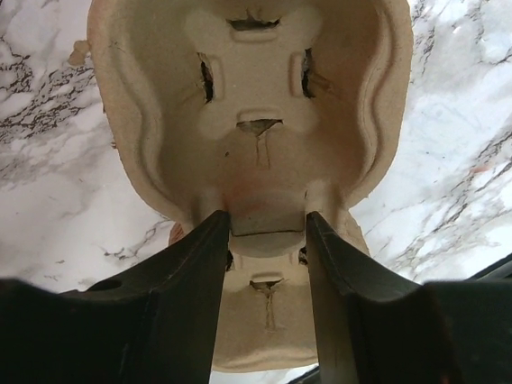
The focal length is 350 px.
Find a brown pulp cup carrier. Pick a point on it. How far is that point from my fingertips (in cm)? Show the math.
Where the fingertips would meet: pixel (266, 216), depth: about 14.9 cm
Brown pulp cup carrier: pixel (252, 68), depth: about 15.1 cm
Forward = object depth - fingertip depth = 15.1 - 14.9 = 0.2 cm
Right of the fingertips: about -0.6 cm
Down from the fingertips: about -6.3 cm
Total distance = sqrt(forward^2 + right^2 + down^2) = sqrt(0.2^2 + (-0.6)^2 + (-6.3)^2) = 6.3 cm
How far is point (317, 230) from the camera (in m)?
0.114
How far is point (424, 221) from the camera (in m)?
0.248
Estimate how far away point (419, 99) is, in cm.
19.9
